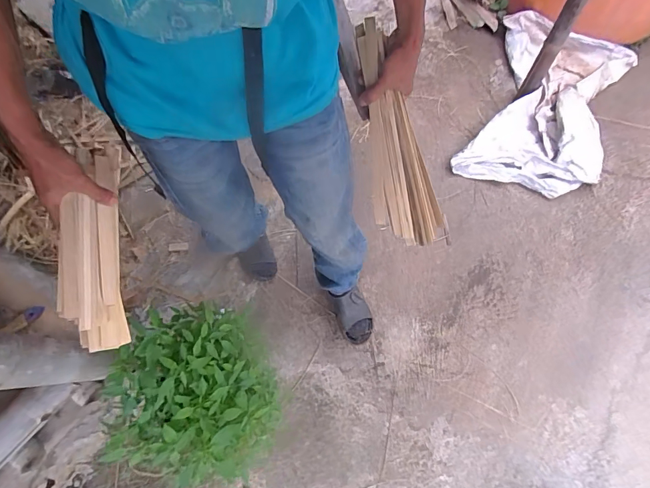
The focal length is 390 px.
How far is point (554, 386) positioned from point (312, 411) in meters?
0.719

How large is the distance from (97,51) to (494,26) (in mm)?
1676

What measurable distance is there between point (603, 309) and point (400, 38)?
113.3 cm

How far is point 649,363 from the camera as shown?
3.938 feet

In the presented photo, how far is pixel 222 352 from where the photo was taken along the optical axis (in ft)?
2.654

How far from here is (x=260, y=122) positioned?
1.739ft

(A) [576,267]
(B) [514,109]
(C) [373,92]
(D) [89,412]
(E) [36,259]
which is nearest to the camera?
(C) [373,92]

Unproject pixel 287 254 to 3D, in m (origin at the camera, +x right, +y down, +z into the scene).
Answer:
(-0.127, 0.035, 1.304)

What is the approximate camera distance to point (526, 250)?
4.312 ft

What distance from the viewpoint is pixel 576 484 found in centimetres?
103.5

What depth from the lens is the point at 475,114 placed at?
4.913 ft

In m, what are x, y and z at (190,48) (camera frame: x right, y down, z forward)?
(-0.156, -0.228, 0.450)

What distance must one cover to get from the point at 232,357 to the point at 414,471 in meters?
0.625

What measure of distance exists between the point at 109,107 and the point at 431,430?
109.4 centimetres

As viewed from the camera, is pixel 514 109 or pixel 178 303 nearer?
pixel 178 303

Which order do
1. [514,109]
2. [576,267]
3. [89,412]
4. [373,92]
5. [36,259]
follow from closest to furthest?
[373,92] < [89,412] < [36,259] < [576,267] < [514,109]

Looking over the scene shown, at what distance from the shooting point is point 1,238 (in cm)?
112.9

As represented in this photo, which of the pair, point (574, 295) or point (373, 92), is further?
point (574, 295)

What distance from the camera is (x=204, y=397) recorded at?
75.3 centimetres

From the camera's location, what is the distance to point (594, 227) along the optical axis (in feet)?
4.379

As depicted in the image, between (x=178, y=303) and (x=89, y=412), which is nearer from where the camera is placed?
(x=89, y=412)

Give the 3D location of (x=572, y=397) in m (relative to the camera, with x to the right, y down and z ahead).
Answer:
(0.725, 0.449, 1.123)

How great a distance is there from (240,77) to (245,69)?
1.2 cm
